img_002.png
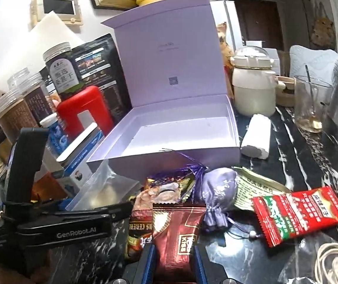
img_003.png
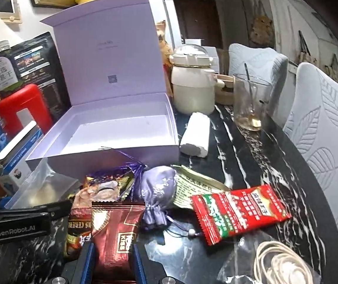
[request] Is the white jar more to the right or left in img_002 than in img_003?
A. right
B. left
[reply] A
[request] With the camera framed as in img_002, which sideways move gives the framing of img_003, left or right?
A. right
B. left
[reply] A
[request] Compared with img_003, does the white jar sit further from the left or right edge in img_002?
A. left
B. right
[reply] A
